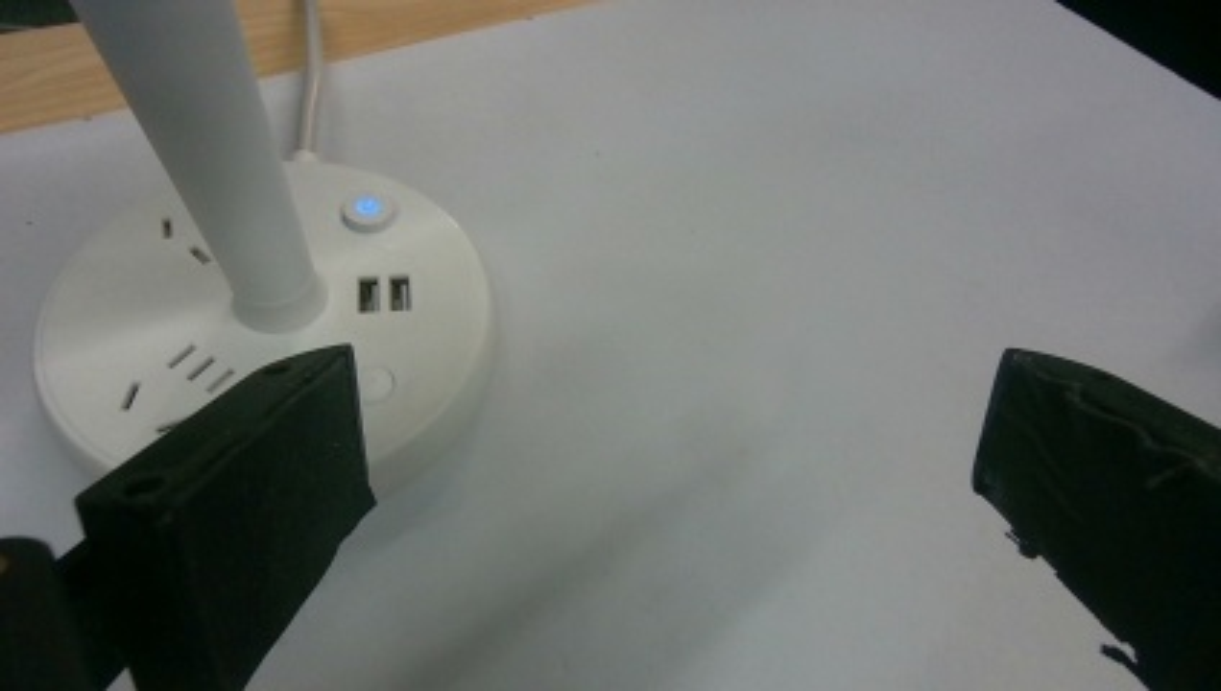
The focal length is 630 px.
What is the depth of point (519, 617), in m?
0.168
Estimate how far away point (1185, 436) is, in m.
0.064
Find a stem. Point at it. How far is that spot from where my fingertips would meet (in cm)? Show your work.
Where the fingertips would meet: pixel (663, 387), depth ~ 11.4 cm
Stem: pixel (217, 159), depth ~ 12.4 cm
Forward = object depth - fingertip depth = 12.4 - 11.4 = 1.0 cm
Right of the fingertips ~ -8.8 cm
Down from the fingertips ~ -4.5 cm
Straight-line distance = sqrt(forward**2 + right**2 + down**2) = sqrt(1.0**2 + (-8.8)**2 + (-4.5)**2) = 9.9 cm
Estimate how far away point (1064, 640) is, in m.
0.194
